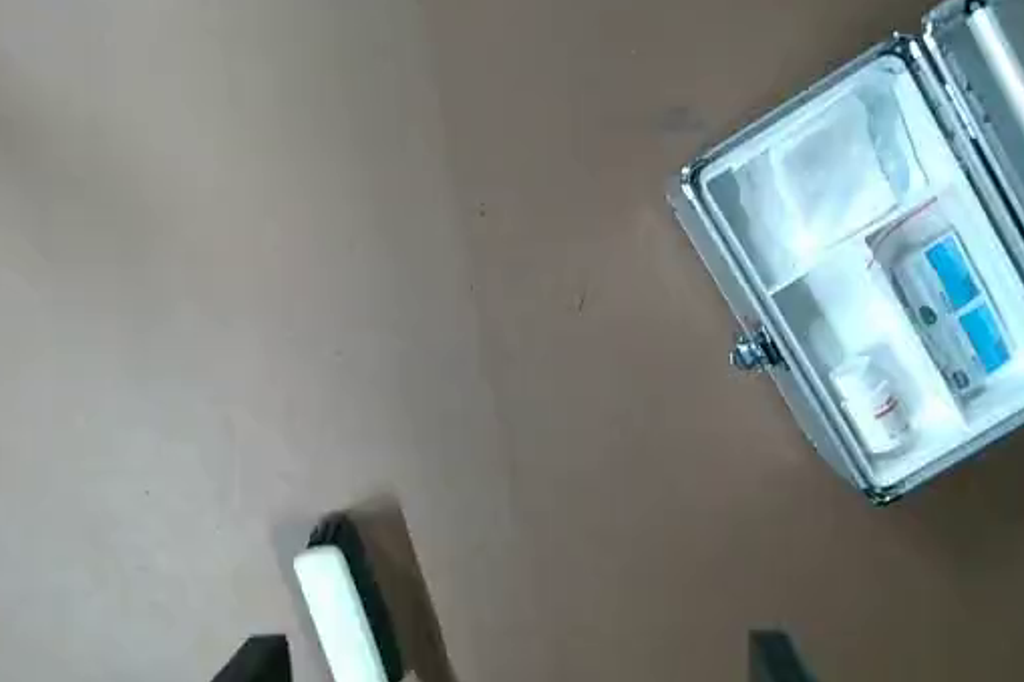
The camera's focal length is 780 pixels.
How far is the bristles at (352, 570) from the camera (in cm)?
65.3
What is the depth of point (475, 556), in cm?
63.0
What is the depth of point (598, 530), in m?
0.625
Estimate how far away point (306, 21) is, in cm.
57.1
